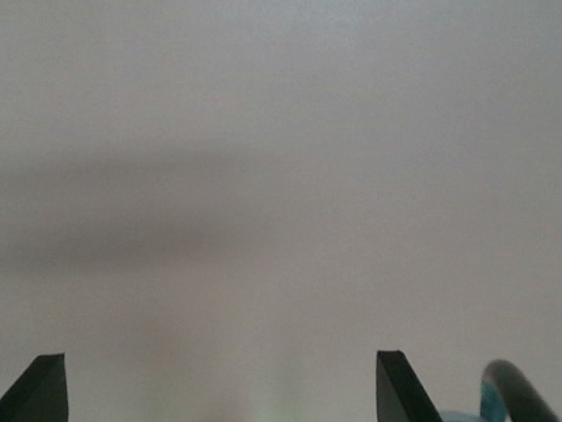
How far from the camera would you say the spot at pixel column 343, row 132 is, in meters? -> 0.654
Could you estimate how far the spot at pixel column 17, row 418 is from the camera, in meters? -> 0.120
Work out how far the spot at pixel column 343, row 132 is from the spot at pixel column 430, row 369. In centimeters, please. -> 35.6
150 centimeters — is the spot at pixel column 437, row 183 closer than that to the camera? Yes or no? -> yes
